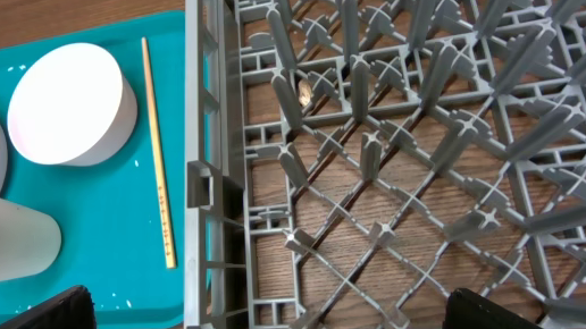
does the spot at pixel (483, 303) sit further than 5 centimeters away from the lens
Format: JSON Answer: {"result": true}
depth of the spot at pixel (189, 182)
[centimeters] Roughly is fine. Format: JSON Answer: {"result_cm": 22}
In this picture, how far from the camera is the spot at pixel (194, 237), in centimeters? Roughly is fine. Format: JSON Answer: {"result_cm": 21}
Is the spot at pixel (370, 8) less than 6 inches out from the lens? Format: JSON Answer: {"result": false}
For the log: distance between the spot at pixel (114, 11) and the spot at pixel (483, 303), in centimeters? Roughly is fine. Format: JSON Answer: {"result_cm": 46}
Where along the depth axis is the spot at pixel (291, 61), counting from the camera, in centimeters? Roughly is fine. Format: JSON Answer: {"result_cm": 31}
